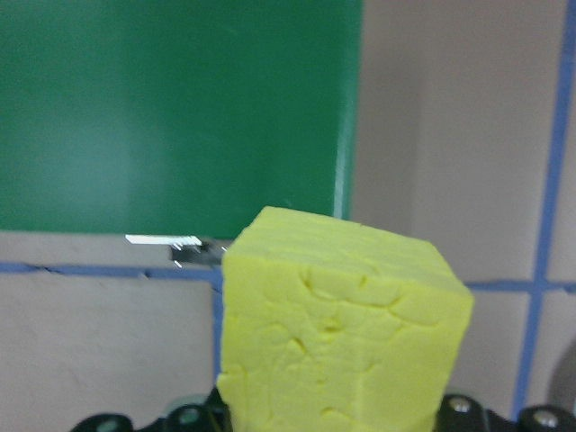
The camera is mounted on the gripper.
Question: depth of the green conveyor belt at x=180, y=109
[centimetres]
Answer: around 24.0 cm

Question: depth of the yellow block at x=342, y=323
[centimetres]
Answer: around 9.9 cm

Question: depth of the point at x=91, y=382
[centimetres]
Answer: around 36.4 cm

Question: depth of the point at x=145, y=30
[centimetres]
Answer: around 23.1 cm

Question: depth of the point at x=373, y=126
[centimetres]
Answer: around 29.7 cm

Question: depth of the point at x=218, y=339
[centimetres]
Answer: around 34.3 cm

